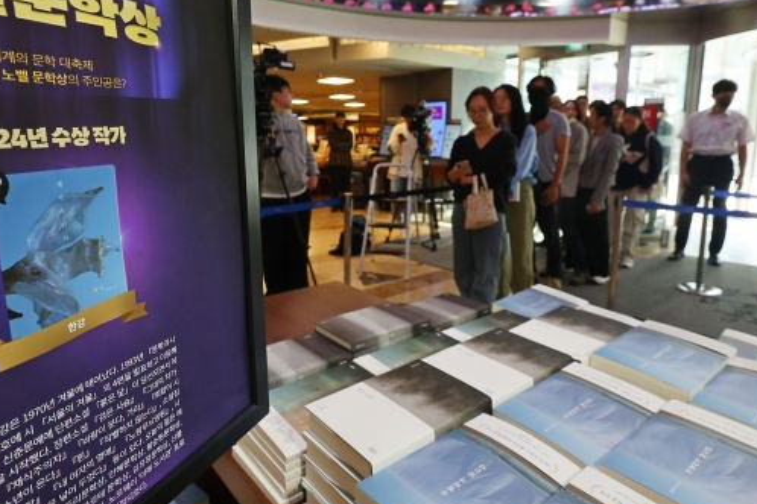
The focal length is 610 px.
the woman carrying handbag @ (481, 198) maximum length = 1.41m
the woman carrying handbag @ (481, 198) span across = 0.34m
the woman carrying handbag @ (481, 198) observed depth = 3.95m
